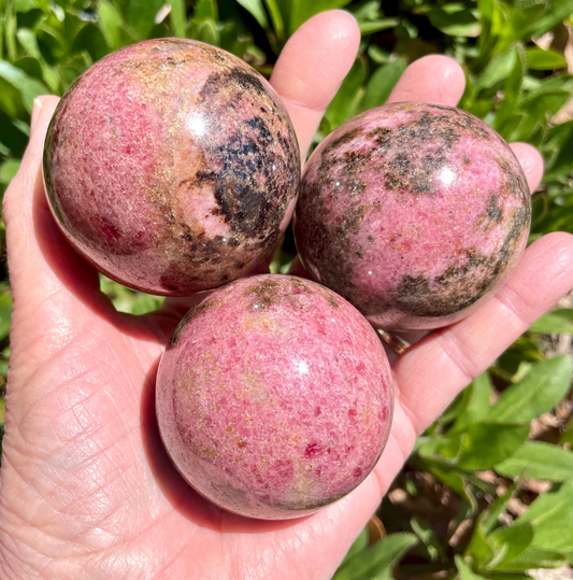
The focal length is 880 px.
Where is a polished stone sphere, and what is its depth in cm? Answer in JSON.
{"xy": [171, 166], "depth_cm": 19.1}
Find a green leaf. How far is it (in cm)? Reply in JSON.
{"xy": [475, 446], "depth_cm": 26.3}
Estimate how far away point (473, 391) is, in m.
0.27
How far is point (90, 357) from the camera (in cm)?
22.0
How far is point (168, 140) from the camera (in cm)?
19.1
